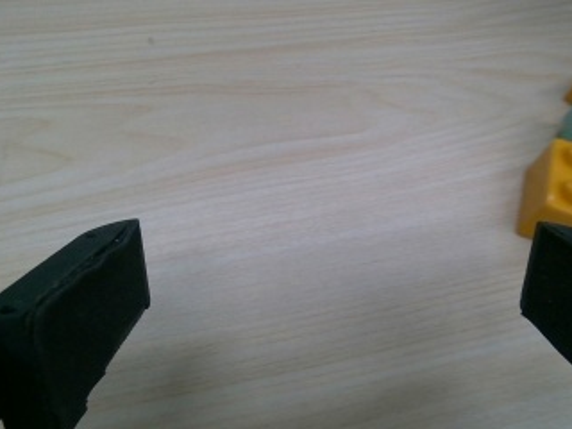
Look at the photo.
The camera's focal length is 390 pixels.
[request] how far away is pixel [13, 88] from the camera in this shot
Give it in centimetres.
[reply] 16.9 centimetres
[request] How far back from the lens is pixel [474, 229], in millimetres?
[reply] 135 millimetres
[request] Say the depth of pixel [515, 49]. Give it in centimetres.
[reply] 18.9 centimetres
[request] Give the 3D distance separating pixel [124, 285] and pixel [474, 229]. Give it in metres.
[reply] 0.114 metres
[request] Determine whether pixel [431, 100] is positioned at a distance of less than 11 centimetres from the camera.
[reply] nope
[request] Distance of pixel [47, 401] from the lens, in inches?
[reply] 2.3 inches
